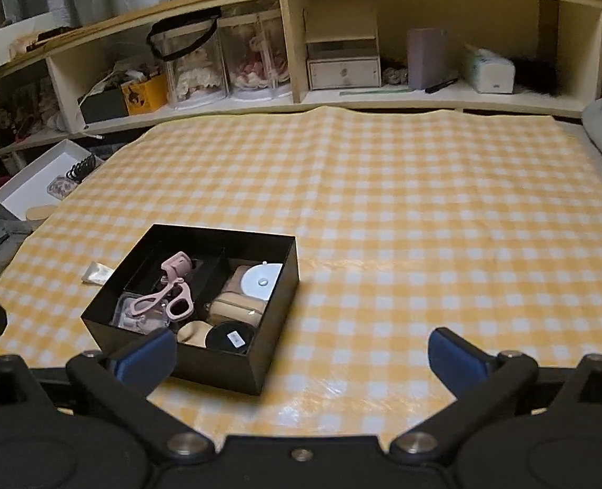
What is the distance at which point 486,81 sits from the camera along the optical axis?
0.770 metres

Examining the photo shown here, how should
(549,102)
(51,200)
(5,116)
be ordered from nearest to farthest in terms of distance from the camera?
(549,102) < (51,200) < (5,116)

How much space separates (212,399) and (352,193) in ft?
1.237

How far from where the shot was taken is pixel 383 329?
0.413m

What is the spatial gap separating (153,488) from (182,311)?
390 mm

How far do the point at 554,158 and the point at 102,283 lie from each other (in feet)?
2.571

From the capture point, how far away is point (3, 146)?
1101mm

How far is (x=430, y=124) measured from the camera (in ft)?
2.376

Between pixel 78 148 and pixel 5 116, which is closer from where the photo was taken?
pixel 78 148

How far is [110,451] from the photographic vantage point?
0.050m

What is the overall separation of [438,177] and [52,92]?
123.3cm

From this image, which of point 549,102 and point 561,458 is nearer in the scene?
point 561,458

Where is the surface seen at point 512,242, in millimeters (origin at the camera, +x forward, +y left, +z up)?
(475, -285, 1)

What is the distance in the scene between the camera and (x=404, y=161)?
0.650 meters

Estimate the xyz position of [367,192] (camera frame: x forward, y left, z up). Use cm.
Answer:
(60.2, -10.3, 8.0)

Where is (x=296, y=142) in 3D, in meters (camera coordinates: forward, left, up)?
(0.736, 0.010, 0.195)

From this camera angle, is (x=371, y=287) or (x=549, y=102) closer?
(x=371, y=287)

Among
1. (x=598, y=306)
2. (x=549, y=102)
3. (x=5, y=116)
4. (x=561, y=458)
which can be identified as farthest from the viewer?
(x=5, y=116)

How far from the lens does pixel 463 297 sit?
427 mm

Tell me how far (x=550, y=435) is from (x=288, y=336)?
1.255ft

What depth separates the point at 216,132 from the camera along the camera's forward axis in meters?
0.814

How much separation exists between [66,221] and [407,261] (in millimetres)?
584

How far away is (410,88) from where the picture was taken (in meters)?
0.834
